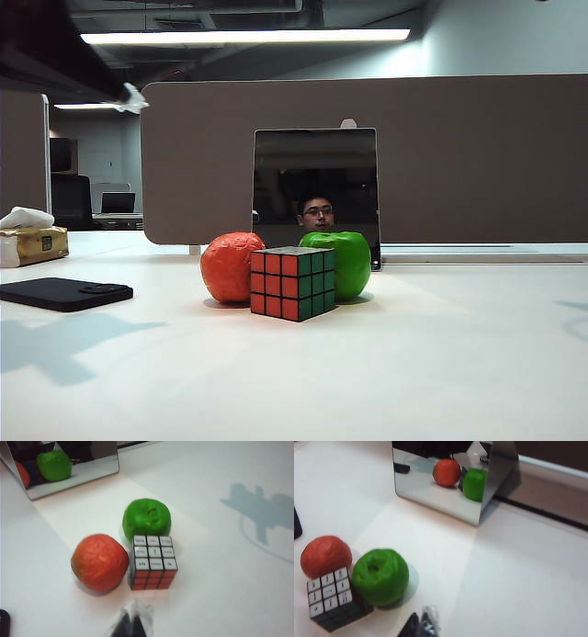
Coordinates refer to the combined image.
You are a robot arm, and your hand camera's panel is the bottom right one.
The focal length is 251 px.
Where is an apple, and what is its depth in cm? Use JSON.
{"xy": [381, 575], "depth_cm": 34.6}
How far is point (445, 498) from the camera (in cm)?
48.0
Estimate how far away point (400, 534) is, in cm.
47.6
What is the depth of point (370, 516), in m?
0.510
